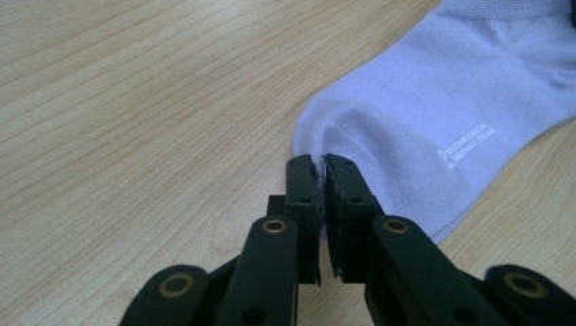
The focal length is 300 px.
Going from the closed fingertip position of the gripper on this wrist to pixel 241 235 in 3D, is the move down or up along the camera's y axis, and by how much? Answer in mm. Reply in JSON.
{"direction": "down", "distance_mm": 22}

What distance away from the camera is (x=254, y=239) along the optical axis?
6.7 centimetres

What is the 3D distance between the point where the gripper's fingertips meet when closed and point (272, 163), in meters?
0.027

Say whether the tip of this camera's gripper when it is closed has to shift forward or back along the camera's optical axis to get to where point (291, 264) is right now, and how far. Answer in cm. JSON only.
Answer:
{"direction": "back", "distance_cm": 5.4}

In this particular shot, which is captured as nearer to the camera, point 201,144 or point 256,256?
point 256,256

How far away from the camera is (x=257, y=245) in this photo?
65 millimetres

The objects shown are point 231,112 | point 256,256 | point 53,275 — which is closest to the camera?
point 256,256

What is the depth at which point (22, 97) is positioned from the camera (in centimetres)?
13.4

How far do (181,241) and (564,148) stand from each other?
0.193m

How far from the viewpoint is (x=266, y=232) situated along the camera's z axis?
0.069 m

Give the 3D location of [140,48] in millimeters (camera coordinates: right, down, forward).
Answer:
(-76, -59, 151)

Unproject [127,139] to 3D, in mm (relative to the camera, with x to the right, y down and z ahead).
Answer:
(-72, -11, 131)

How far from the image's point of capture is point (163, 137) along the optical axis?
133mm

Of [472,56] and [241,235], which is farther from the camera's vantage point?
[472,56]

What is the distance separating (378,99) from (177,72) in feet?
0.327

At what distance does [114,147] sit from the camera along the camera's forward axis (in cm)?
12.9

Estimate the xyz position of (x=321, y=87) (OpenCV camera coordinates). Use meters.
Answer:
(0.017, -0.039, 0.152)

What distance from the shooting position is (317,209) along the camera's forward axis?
0.077 meters

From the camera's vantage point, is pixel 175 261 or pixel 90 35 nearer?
pixel 175 261

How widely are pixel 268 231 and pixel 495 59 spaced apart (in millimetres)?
168

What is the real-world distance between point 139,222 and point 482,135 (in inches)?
6.23

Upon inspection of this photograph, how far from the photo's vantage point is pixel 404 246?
0.207 ft

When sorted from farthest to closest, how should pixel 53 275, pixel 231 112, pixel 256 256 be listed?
pixel 231 112
pixel 53 275
pixel 256 256

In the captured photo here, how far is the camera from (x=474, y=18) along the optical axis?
16.4cm

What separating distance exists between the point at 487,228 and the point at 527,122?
0.201 feet

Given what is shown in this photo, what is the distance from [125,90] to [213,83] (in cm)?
4.2

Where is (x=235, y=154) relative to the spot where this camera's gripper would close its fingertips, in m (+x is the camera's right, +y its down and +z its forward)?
(-0.033, -0.012, 0.020)
